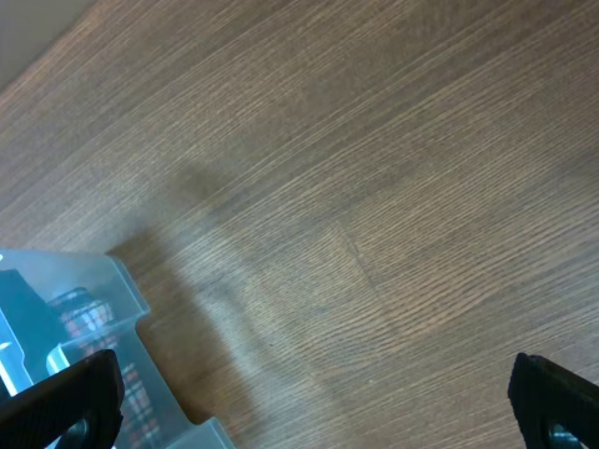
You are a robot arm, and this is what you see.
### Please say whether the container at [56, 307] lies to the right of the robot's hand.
no

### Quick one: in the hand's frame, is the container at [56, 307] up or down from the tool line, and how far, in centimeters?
10.5 cm down

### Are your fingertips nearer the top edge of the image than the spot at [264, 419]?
yes

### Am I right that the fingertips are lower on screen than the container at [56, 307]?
yes

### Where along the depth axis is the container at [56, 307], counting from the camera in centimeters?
about 29.1 cm

